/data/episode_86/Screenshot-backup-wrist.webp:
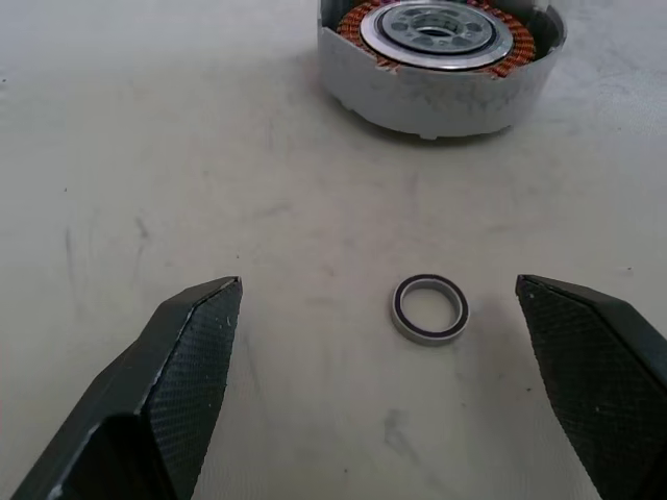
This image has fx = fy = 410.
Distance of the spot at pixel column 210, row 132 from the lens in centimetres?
Roughly 15.8 cm.

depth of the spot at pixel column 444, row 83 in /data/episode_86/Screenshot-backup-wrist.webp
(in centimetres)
Roughly 13.8 cm.

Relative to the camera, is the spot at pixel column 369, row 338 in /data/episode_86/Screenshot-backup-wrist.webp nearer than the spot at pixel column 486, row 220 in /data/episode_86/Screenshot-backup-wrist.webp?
Yes.

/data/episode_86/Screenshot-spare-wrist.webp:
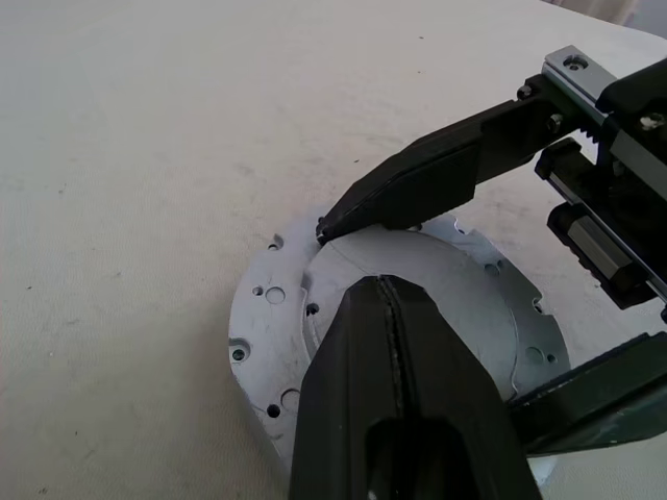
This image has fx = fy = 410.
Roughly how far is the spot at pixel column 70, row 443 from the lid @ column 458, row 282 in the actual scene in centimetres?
Roughly 11.1 cm.

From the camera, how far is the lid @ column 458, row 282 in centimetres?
Roughly 11.9 cm.

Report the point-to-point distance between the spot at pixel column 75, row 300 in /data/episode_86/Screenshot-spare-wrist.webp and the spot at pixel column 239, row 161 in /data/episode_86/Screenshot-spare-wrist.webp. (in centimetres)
Roughly 8.9 cm.

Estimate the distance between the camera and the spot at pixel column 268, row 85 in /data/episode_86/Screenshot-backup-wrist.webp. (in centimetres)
Roughly 17.9 cm.

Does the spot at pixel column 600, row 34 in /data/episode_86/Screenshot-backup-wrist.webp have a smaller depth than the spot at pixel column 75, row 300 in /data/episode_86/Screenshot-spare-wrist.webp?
No.

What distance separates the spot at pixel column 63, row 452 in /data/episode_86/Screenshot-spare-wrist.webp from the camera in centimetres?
Roughly 10.1 cm.

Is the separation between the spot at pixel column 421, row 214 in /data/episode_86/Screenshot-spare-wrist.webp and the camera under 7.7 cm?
No.

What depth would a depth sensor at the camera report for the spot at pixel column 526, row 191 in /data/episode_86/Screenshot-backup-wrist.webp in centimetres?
Roughly 14.2 cm.

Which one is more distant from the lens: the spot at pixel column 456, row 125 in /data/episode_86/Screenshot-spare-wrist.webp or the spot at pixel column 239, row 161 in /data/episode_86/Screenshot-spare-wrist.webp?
The spot at pixel column 239, row 161 in /data/episode_86/Screenshot-spare-wrist.webp.

